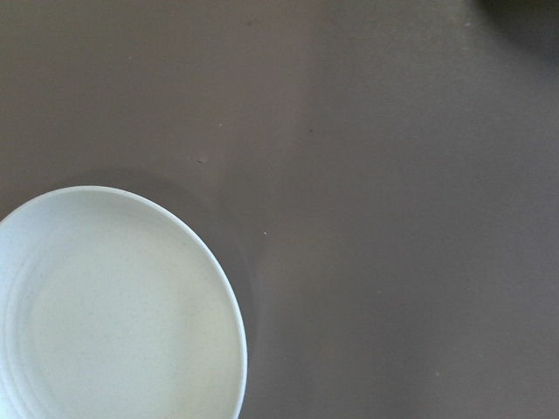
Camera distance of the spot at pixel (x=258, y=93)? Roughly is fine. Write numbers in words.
twenty-six centimetres

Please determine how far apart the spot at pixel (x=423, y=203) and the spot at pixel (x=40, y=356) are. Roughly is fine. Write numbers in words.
twenty-eight centimetres

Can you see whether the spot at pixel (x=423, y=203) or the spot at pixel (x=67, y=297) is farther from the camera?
the spot at pixel (x=67, y=297)

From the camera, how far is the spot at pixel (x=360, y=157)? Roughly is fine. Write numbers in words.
twenty-five centimetres

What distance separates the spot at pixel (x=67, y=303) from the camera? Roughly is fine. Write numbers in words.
twenty-eight centimetres

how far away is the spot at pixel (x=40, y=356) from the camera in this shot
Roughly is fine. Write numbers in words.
twenty-eight centimetres

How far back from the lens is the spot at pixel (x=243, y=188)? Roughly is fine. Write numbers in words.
twenty-six centimetres

